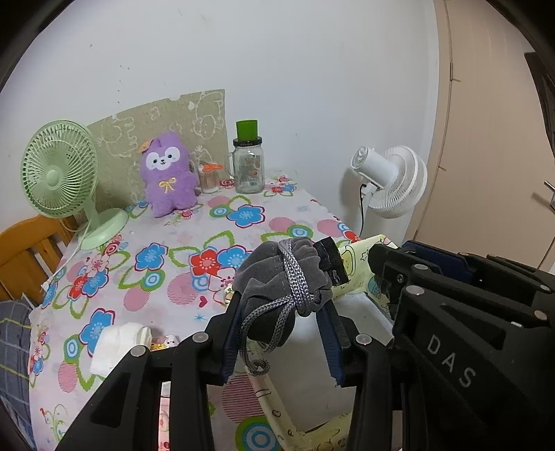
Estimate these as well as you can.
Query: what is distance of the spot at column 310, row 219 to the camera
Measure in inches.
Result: 17.7in
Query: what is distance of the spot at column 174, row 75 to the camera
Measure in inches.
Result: 15.3in
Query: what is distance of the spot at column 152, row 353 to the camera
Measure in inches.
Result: 2.6in
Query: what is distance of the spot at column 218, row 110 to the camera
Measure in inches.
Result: 19.9in
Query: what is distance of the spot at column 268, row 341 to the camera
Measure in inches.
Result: 3.7in
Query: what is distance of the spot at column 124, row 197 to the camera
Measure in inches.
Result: 20.5in
